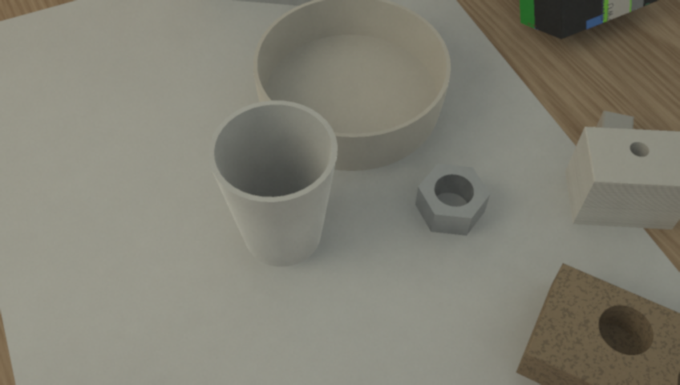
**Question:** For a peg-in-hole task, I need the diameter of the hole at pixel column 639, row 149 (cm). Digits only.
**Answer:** 1

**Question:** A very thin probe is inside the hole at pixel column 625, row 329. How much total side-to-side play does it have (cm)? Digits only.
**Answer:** 3

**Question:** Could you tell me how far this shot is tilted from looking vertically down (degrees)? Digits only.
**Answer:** 35

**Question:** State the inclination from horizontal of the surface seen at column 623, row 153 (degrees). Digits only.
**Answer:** 0

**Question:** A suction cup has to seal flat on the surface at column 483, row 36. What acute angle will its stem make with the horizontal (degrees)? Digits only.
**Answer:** 88

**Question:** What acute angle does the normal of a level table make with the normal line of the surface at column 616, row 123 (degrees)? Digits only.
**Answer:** 0

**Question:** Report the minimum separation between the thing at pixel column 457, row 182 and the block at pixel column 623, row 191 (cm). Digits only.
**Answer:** 5

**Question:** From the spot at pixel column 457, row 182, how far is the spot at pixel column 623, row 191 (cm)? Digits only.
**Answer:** 10

